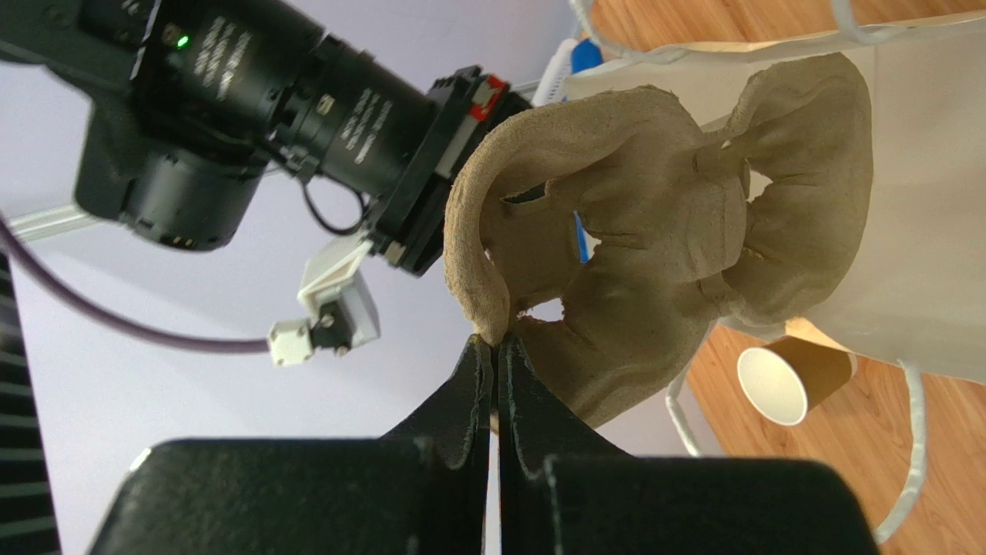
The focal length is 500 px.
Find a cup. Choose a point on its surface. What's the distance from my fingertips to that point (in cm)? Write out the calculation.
Where the fingertips would meet: at (497, 346), depth ~ 14.9 cm
Cup: at (792, 371), depth ~ 49.9 cm
Ahead = object depth - fingertip depth = 49.9 - 14.9 = 35.0 cm
Right of the fingertips ~ 29.5 cm
Down from the fingertips ~ 7.0 cm
Distance = sqrt(ahead**2 + right**2 + down**2) = sqrt(35.0**2 + 29.5**2 + 7.0**2) = 46.3 cm
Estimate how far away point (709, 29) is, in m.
0.564
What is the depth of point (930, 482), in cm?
50.0
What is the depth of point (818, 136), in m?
0.157
